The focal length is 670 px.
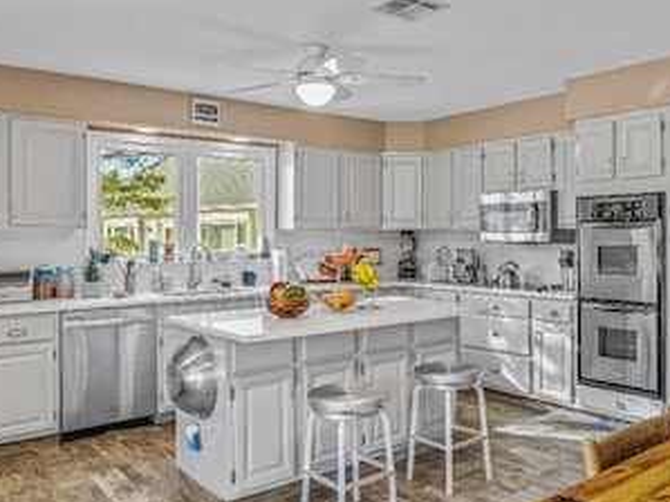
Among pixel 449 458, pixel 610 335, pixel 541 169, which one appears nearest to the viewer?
pixel 449 458

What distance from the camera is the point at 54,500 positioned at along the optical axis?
3.70 meters

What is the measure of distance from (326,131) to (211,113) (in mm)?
1166

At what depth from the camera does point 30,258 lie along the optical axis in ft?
17.2

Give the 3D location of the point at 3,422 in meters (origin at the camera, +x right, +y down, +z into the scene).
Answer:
(-2.08, 1.09, 4.58)

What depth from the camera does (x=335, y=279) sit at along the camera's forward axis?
442 centimetres

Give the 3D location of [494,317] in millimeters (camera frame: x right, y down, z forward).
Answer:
(1387, 565, 5617)

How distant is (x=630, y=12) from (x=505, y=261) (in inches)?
123

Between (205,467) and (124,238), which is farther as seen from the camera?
(124,238)

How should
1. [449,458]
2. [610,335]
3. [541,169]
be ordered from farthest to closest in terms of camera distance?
[541,169] → [610,335] → [449,458]

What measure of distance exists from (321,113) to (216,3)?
2.99m

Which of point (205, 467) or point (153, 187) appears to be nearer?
point (205, 467)

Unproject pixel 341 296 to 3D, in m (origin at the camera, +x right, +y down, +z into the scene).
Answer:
(0.06, 0.26, 3.78)

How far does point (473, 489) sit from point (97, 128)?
393cm

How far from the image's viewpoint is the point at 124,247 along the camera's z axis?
575 cm

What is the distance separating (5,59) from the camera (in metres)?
4.80

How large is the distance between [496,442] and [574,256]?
5.57ft

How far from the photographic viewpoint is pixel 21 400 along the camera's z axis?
15.2 ft

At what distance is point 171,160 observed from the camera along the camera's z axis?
5924 millimetres

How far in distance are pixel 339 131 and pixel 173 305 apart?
96.8 inches

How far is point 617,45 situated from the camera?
4073 millimetres

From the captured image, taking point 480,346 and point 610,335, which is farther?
point 480,346

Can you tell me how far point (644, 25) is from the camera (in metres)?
3.65
